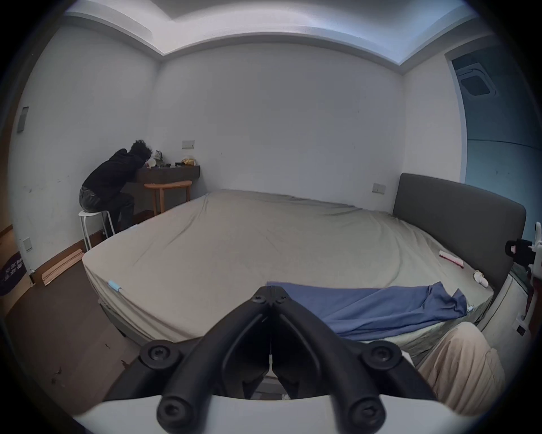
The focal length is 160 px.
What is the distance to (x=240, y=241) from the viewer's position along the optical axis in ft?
2.069

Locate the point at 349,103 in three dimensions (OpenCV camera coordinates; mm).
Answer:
(813, -1193, 1268)

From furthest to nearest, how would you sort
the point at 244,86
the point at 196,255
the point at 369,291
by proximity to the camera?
the point at 244,86 > the point at 196,255 > the point at 369,291

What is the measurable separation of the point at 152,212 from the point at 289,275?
221.1cm

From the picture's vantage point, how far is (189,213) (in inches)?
33.52

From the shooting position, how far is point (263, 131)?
1.458 metres

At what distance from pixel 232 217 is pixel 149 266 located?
0.539 m

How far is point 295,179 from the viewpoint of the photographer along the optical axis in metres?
1.579

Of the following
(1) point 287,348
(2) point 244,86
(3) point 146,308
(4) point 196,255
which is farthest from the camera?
(2) point 244,86

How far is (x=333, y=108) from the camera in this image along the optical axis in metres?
1.310

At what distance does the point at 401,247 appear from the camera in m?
0.698

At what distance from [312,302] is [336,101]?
1781 millimetres

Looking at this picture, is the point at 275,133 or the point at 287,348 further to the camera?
the point at 275,133

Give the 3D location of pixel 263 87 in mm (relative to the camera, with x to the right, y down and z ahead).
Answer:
(-84, -1351, 1304)

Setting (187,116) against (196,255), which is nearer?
(196,255)

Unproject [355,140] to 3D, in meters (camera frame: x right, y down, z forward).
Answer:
(0.864, -0.797, 1.387)

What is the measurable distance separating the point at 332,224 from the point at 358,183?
0.878 m

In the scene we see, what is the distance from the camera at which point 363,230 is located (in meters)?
0.911

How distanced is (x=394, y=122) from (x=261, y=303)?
2136 mm

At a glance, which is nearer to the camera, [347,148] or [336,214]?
[336,214]

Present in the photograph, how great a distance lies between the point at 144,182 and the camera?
1108mm

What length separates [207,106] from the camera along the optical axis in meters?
1.401

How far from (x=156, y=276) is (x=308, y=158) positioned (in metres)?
1.536
